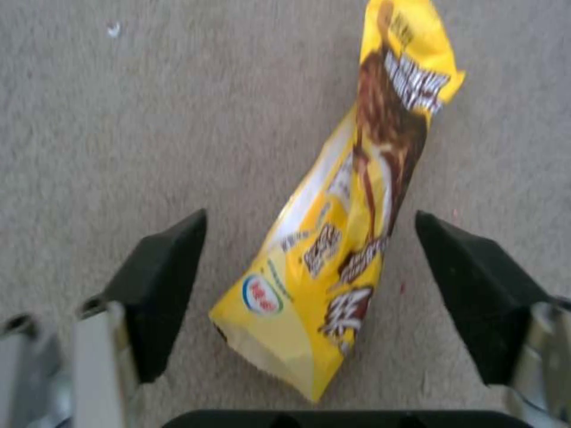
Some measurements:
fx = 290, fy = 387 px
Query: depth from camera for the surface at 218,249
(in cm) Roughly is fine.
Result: around 16 centimeters
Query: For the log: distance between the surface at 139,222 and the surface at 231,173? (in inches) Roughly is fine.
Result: around 2 inches
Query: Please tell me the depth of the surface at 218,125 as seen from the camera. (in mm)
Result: around 186 millimeters
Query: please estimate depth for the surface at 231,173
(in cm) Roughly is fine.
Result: around 18 centimeters
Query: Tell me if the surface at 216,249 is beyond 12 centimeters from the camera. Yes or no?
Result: yes
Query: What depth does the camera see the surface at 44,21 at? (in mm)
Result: around 205 millimeters
